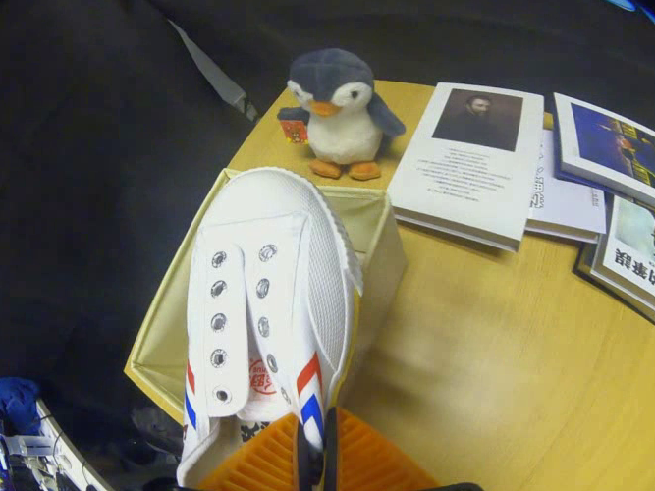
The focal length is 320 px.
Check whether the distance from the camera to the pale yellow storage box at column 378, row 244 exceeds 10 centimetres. Yes.
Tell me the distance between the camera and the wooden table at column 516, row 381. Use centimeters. Approximately 30.4 centimetres.
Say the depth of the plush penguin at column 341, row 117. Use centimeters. Approximately 37.6 centimetres.
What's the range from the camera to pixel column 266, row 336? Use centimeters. Approximately 12.8 centimetres.
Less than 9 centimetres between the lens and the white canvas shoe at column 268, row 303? No.
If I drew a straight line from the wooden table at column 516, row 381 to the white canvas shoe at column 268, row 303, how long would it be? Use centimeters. Approximately 34.1 centimetres.
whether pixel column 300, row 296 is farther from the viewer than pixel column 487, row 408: No.
